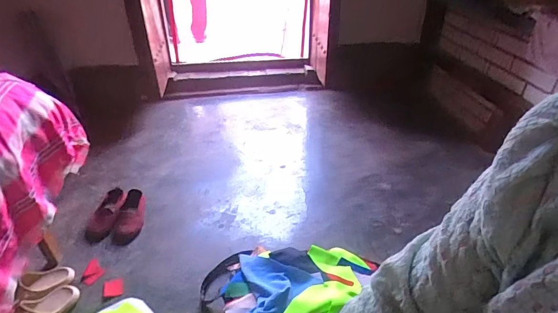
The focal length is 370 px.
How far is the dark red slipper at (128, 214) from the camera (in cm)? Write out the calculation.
Edge pixels: (141, 190), (121, 246)
Real span across the view ~ 20.5 cm
Span in the image = sqrt((141 - 121)**2 + (246 - 190)**2) = 59 px
Depth = focal length * real span / span in the image = 370 * 20.5 / 59 = 128.6 cm
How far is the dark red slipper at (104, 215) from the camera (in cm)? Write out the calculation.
Edge pixels: (121, 189), (89, 243)
Real span across the view ~ 22.0 cm
Span in the image = sqrt((121 - 89)**2 + (243 - 189)**2) = 63 px
Depth = focal length * real span / span in the image = 370 * 22.0 / 63 = 129.2 cm
